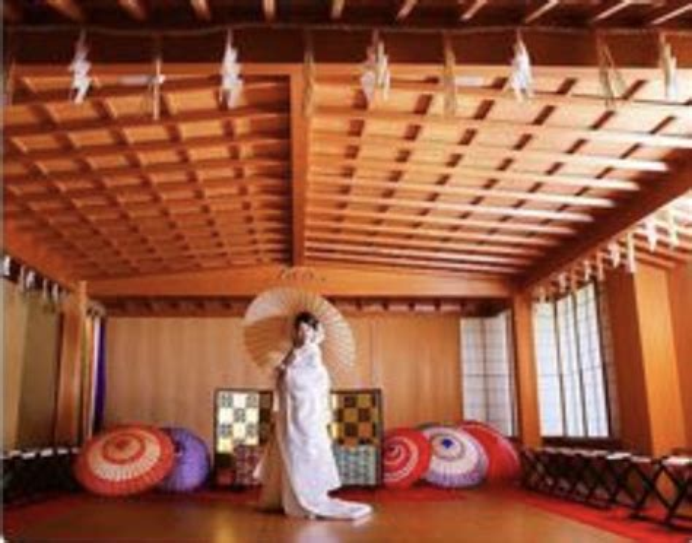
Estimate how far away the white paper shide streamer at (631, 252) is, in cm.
660.9
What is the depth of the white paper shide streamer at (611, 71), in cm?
379.1
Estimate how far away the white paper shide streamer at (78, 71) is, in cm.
369.5
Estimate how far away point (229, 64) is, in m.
3.69
